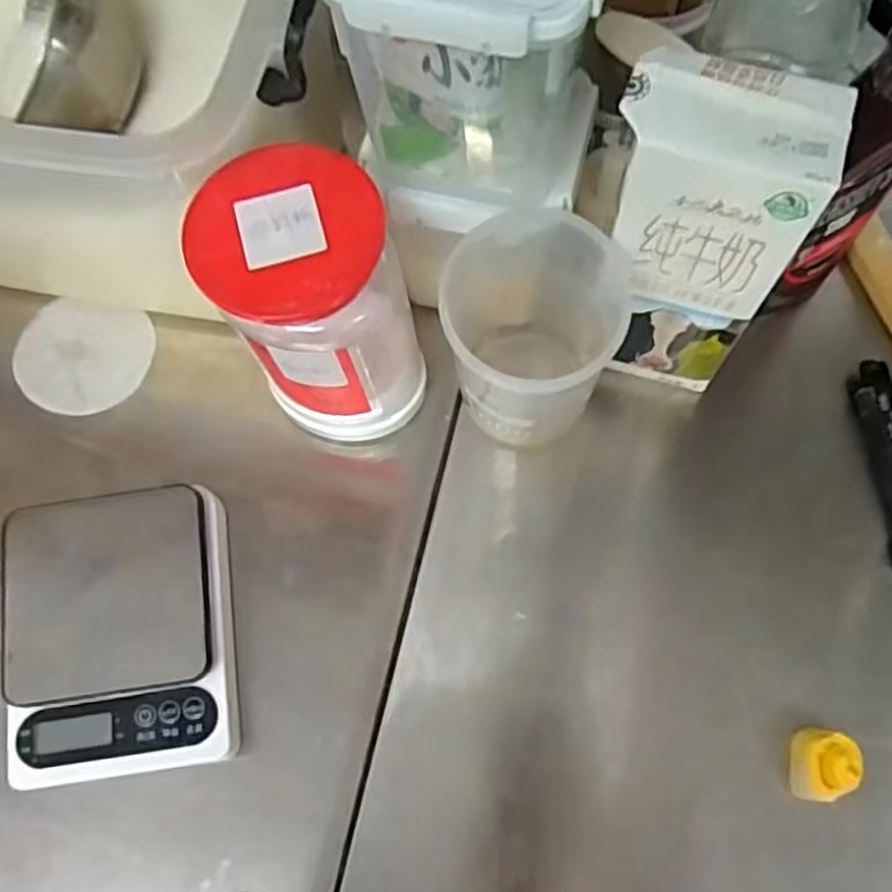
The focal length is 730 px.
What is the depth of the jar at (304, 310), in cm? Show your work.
Endpoints: (262, 146), (342, 443)
Real span ≈ 18.5 cm
Apparent span = √((342 − 262)² + (443 − 146)²) = 308 px
Distance from the camera = focal length × real span / apparent span = 730 × 18.5 / 308 = 43.8 cm
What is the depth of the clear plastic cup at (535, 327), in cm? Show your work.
Endpoints: (535, 208), (535, 447)
Real span ≈ 14.6 cm
Apparent span = 447 − 208 = 239 px
Distance from the camera = focal length × real span / apparent span = 730 × 14.6 / 239 = 44.6 cm
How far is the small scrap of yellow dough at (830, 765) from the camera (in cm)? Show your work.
Endpoints: (787, 765), (864, 765)
Real span ≈ 4.7 cm
Apparent span = 864 − 787 = 77 px
Distance from the camera = focal length × real span / apparent span = 730 × 4.7 / 77 = 44.6 cm
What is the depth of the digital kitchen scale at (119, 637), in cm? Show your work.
Endpoints: (119, 492), (119, 777)
Real span ≈ 17.7 cm
Apparent span = 777 − 492 = 285 px
Distance from the camera = focal length × real span / apparent span = 730 × 17.7 / 285 = 45.3 cm
